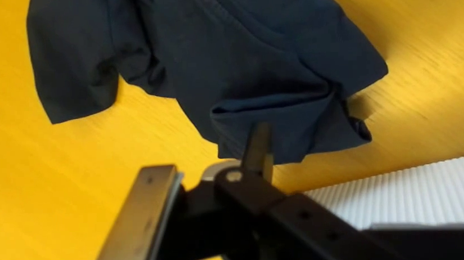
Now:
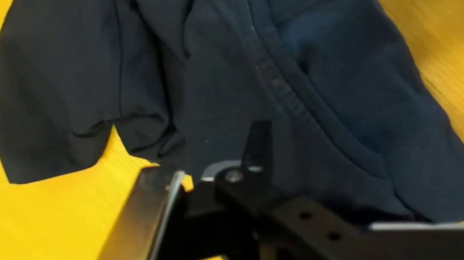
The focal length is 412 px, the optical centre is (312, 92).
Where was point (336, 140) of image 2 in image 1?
[256, 33]
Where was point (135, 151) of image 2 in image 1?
[131, 79]
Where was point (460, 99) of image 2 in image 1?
[362, 1]
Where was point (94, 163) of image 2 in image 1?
[111, 105]
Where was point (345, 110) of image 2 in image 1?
[259, 11]
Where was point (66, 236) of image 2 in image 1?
[102, 170]
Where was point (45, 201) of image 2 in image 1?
[83, 145]
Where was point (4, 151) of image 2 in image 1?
[43, 98]
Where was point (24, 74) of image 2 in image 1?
[49, 41]
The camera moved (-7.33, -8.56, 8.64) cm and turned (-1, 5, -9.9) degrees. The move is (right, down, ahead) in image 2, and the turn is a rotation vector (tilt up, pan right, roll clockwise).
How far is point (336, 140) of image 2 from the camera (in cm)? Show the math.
In image 1: (256, 33)
Lens distortion: small
Without the rotation = (256, 33) rotated by (1, -5, 9.9) degrees = (231, 13)
Parallax in y = 13 - 140 = -127 px
Pixels from centre = 13 - 92 = -79 px
Depth = (focal length × move down - pixels from centre × move ahead) / parallax = (412 × (-8.56) - (-79) × 8.64) / (-127) = (-3526.72 - (-682.56)) / (-127) = -2844.16 / (-127) = 22.4 cm
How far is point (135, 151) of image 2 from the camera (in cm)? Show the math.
In image 1: (131, 79)
Lens distortion: small
Without the rotation = (131, 79) rotated by (1, -5, 9.9) degrees = (92, 36)
Parallax in y = 36 - 151 = -115 px
Pixels from centre = 36 - 92 = -56 px
Depth = (focal length × move down - pixels from centre × move ahead) / parallax = (412 × (-8.56) - (-56) × 8.64) / (-115) = (-3526.72 - (-483.84)) / (-115) = -3042.88 / (-115) = 26.5 cm
